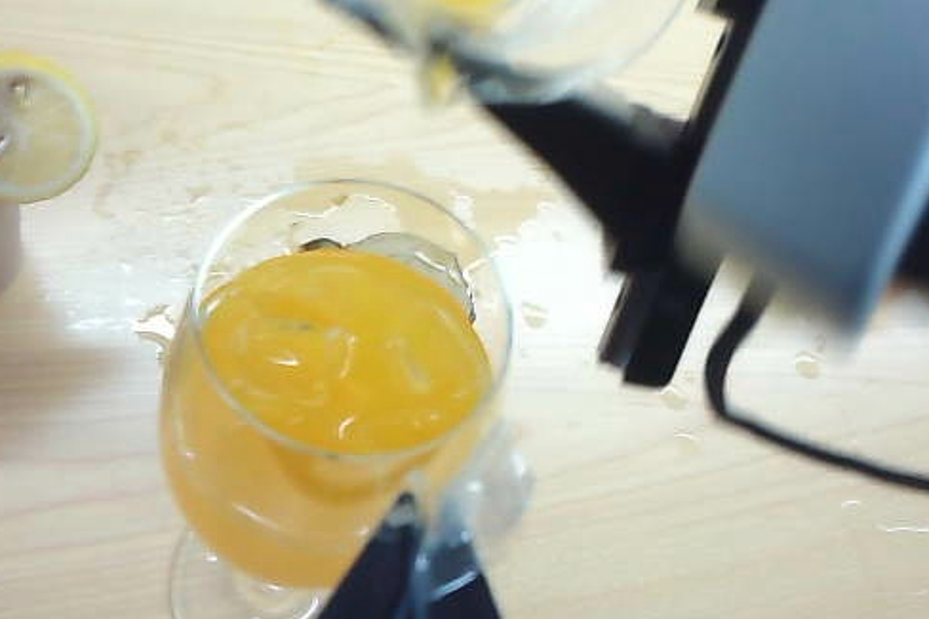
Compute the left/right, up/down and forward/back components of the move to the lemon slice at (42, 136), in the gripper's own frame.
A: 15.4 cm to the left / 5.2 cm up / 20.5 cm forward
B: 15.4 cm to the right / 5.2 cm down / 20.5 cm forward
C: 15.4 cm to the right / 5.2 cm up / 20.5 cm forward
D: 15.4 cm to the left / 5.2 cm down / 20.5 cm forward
D
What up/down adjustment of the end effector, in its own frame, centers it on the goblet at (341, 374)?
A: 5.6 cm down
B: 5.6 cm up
A
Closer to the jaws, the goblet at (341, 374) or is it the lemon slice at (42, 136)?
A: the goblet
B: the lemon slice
A
